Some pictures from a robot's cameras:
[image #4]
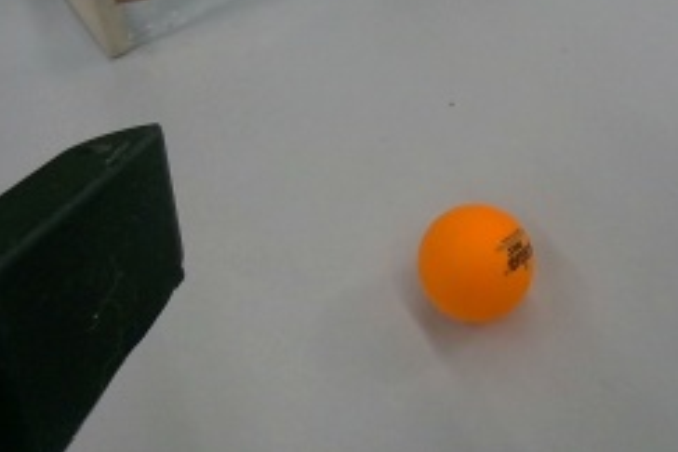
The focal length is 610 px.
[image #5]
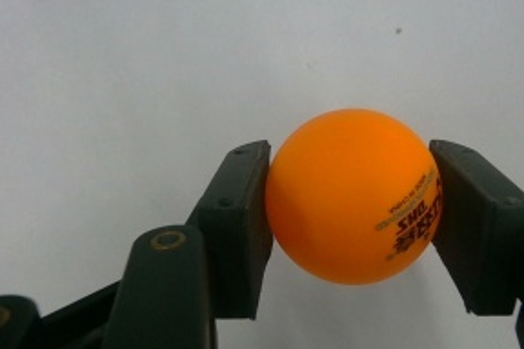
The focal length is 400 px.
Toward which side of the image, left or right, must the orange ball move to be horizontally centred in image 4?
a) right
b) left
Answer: b
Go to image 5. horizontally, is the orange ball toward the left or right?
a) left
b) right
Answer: b
